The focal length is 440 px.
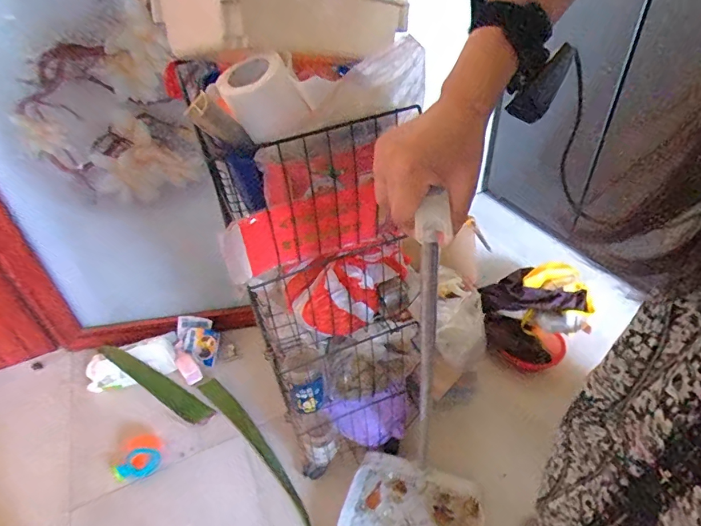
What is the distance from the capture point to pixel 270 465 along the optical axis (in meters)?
1.054

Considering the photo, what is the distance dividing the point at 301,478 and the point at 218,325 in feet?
1.769

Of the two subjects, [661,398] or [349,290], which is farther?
[349,290]

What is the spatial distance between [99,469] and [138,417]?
140 mm

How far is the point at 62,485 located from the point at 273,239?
916mm

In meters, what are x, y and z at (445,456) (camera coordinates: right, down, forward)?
(0.238, 0.483, 1.110)

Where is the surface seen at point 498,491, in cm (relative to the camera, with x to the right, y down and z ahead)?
(34.8, 53.5, 104.1)

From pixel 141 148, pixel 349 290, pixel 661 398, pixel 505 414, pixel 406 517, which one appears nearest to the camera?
pixel 661 398

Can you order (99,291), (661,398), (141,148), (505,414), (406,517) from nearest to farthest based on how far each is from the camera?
(661,398) < (406,517) < (141,148) < (505,414) < (99,291)

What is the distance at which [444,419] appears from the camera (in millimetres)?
1157

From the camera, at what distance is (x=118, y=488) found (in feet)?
3.417

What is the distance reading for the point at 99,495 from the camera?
1029 millimetres

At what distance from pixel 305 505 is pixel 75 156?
3.283ft

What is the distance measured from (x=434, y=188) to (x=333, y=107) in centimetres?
19.2

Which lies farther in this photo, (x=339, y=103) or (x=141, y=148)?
(x=141, y=148)

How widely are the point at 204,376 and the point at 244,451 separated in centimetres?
26.2

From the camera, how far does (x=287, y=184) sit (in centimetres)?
52.3

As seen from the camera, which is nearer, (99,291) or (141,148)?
(141,148)

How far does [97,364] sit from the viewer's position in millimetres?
1252

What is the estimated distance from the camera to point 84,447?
110.8 cm

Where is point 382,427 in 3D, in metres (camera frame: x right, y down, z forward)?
(0.066, 0.343, 0.924)

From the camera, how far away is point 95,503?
1.011 m

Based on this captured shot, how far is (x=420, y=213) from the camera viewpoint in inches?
14.37
